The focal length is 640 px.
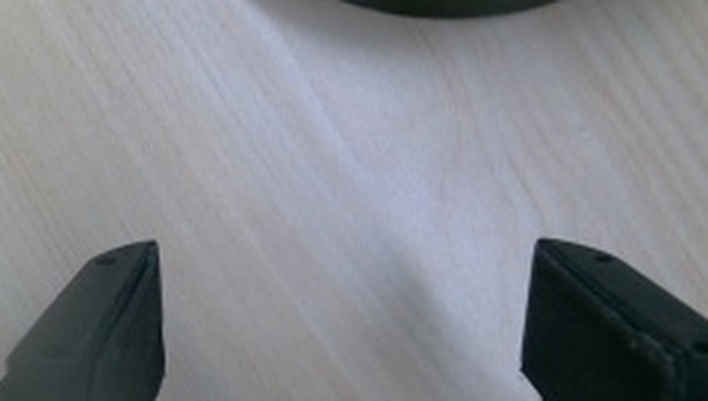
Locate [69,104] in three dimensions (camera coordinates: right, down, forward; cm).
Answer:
(-6.8, -2.3, 14.9)

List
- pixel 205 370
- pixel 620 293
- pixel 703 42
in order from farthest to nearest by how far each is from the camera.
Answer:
pixel 703 42, pixel 205 370, pixel 620 293

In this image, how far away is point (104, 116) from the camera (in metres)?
0.15

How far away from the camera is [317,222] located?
0.15 m

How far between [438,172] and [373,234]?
2.1 cm

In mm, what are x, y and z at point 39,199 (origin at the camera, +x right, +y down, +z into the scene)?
(-75, 0, 146)

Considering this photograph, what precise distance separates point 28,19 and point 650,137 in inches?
6.00

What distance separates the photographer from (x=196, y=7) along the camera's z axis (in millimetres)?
155

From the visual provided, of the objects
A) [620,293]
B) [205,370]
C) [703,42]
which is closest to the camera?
[620,293]

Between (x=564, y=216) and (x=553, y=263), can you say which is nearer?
(x=553, y=263)

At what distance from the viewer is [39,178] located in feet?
0.48

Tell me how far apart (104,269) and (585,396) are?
6.7cm

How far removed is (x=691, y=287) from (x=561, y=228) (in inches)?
1.32

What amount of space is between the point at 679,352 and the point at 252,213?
10.0cm

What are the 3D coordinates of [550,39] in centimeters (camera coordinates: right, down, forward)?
(4.6, -3.8, 16.2)

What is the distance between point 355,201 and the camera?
6.02 inches

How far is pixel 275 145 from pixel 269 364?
0.05m

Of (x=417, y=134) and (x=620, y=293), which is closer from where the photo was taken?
(x=620, y=293)

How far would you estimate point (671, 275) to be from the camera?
158mm

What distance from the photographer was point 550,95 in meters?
0.16

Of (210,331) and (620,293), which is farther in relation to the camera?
(210,331)

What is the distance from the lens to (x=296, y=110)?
0.15 meters

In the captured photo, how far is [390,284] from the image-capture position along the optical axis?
0.497ft
